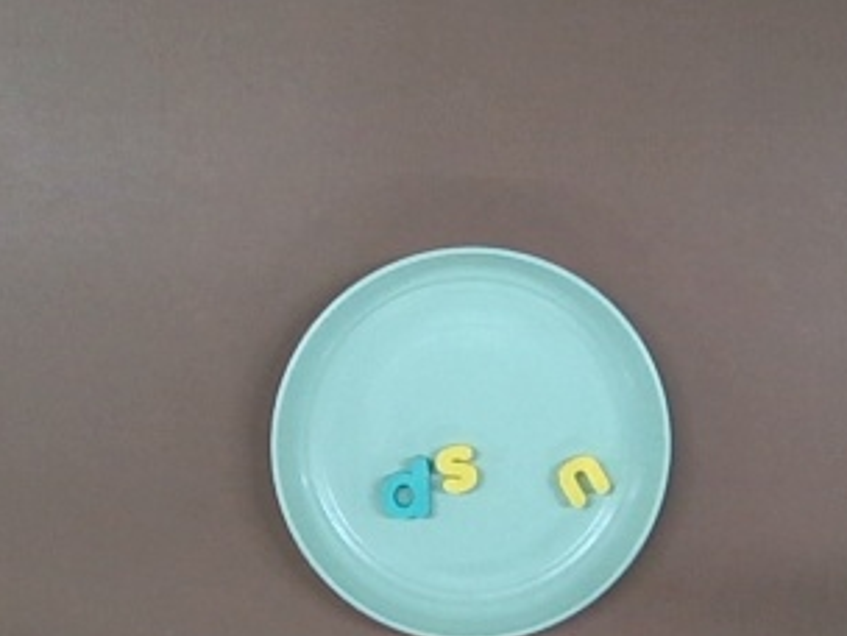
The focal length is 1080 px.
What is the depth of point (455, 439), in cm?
55.6
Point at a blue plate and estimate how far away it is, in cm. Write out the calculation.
Location: (491, 352)
Edge pixels: (271, 444), (670, 444)
Span in pixels = 670 - 271 = 399 px
True span ~ 19.8 cm
Depth = focal length * true span / span in pixels = 1080 * 19.8 / 399 = 53.6 cm
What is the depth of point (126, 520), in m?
0.551
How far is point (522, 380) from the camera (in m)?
0.556
